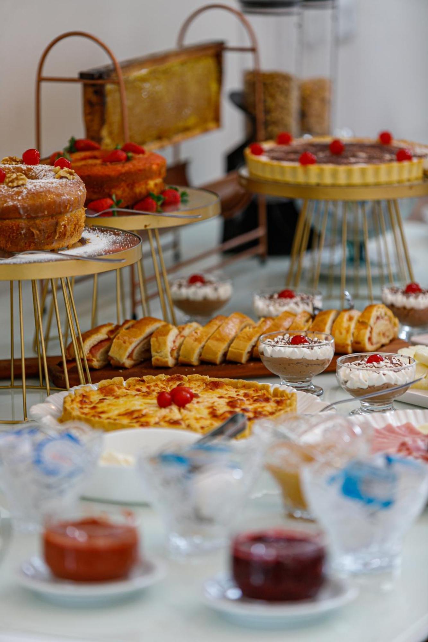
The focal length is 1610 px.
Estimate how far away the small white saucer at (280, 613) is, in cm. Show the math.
Opposite edges: (204, 597), (355, 597)
Physical span ≈ 21.9 cm
Span in pixels = 355 - 204 = 151 px
Depth = focal length · physical span / span in pixels = 1610 · 21.9 / 151 = 233.5 cm
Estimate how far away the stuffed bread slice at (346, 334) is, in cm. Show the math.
Opposite edges: (349, 309), (339, 354)
Physical span ≈ 13.4 cm
Span in pixels = √((349 - 339)² + (354 - 309)²) = 46 px
Depth = focal length · physical span / span in pixels = 1610 · 13.4 / 46 = 469.0 cm
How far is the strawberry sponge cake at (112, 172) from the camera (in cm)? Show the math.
Opposite edges: (44, 162), (166, 170)
Physical span ≈ 36.9 cm
Span in pixels = √((166 - 44)² + (170 - 162)²) = 122 px
Depth = focal length · physical span / span in pixels = 1610 · 36.9 / 122 = 487.0 cm
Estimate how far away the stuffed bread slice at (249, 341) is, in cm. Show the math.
Opposite edges: (262, 318), (234, 362)
Physical span ≈ 14.9 cm
Span in pixels = √((262 - 234)² + (362 - 318)²) = 52 px
Depth = focal length · physical span / span in pixels = 1610 · 14.9 / 52 = 461.3 cm
